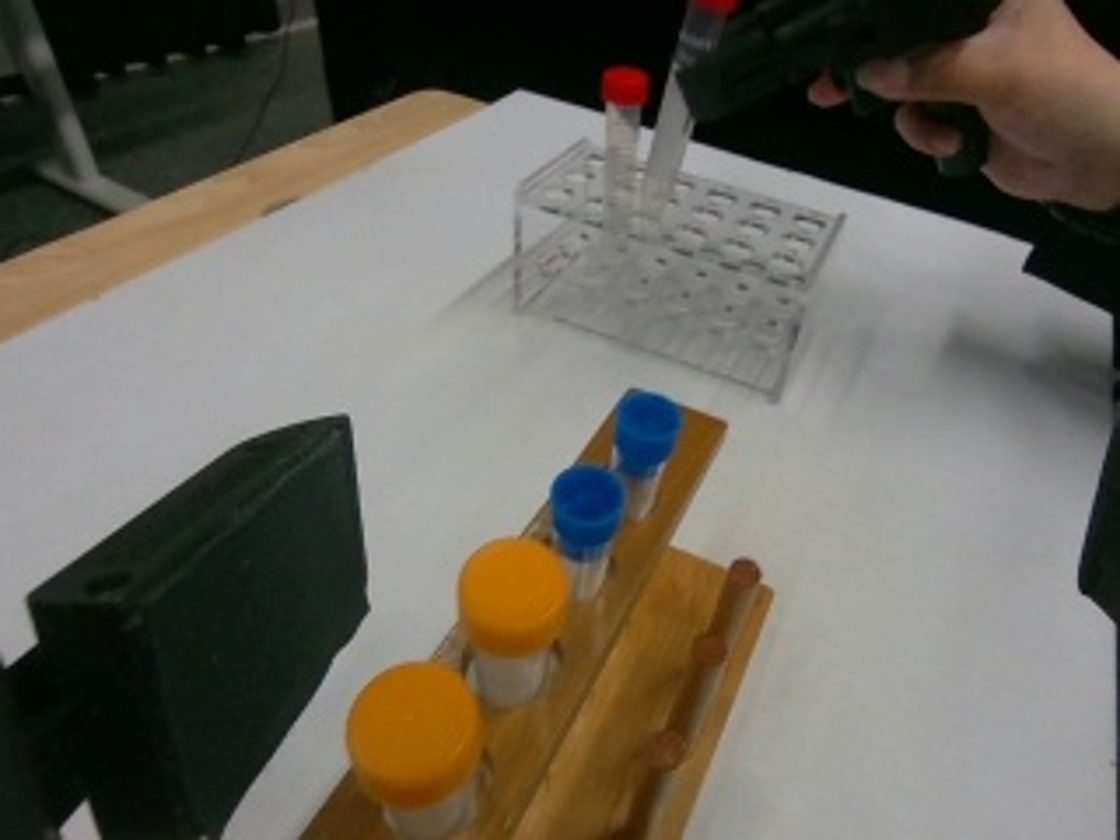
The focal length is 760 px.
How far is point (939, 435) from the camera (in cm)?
38.6
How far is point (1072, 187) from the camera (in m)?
0.34
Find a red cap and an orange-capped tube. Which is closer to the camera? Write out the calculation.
Red cap: pixel (621, 82), depth ≈ 35.0 cm
Orange-capped tube: pixel (418, 733), depth ≈ 11.9 cm
Compare the depths: 11.9 < 35.0
Answer: orange-capped tube
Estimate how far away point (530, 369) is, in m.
0.39
